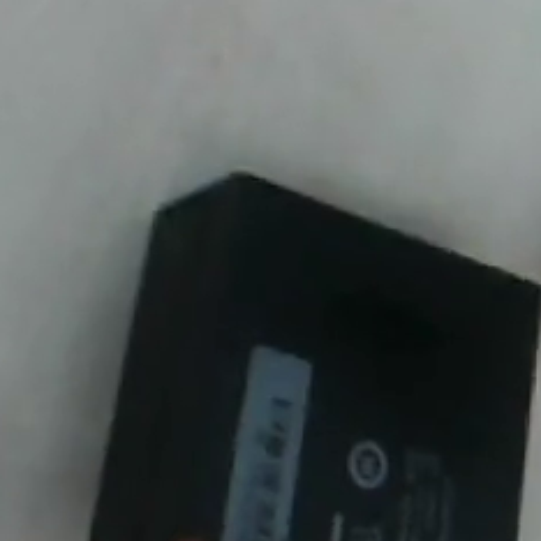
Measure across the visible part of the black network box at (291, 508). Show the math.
True size: about 5.4 cm
Opposite edges: (100, 490), (517, 531)
Apparent size = sqrt((517 - 100)^2 + (531 - 490)^2) = 419 px
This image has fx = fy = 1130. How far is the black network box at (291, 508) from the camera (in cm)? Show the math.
Distance from the camera = focal length * true size / apparent size = 1130 * 5.4 / 419 = 14.6 cm
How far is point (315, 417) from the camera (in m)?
0.133
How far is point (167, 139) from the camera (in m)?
0.156
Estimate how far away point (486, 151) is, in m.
0.183
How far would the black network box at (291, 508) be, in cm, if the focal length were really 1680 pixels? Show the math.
Distance from the camera = focal length * true size / apparent size = 1680 * 5.4 / 419 = 21.7 cm
